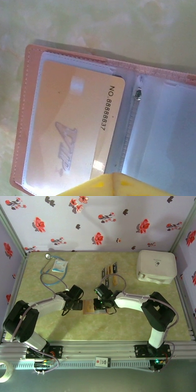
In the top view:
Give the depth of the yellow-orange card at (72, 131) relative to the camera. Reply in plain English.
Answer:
The distance from the camera to the yellow-orange card at (72, 131) comes out to 4.8 in.
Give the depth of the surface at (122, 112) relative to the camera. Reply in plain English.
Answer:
The z-distance from the camera to the surface at (122, 112) is 4.3 in.
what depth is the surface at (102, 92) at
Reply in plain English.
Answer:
The distance from the camera to the surface at (102, 92) is 4.4 in.
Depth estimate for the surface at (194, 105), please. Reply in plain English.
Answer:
The camera depth at the surface at (194, 105) is 3.8 in.
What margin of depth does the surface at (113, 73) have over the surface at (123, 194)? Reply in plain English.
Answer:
The depth offset of the surface at (113, 73) relative to the surface at (123, 194) is 1.6 in.
